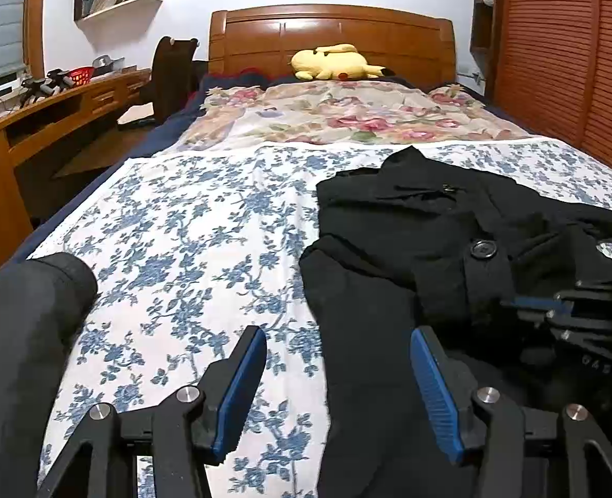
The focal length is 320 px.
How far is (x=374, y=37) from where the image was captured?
59.74 inches

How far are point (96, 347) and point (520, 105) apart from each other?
1.730 metres

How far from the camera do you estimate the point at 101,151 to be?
42.23 inches

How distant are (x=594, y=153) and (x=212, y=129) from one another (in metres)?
1.332

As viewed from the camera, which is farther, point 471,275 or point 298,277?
point 298,277

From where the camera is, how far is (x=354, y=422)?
18.1cm

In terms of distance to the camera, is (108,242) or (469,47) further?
(469,47)

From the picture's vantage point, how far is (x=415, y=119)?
3.338 ft

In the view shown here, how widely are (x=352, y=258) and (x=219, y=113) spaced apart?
1.007m

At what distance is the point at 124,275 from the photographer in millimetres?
350

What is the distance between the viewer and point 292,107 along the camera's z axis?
1153 mm

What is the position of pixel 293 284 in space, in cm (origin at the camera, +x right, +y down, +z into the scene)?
(-1.2, 3.6, 31.9)

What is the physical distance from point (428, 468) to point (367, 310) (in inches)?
5.83

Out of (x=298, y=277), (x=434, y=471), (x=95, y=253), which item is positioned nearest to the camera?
(x=434, y=471)

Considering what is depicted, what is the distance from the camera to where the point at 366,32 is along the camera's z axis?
4.947 ft

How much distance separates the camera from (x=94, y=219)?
1.538 feet

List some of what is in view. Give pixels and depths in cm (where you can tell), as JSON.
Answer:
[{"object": "grey garment", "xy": [12, 322]}, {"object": "yellow plush", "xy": [334, 63], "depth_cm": 143.6}]

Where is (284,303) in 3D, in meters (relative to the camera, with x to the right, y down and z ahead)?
(-0.021, 0.052, 0.300)
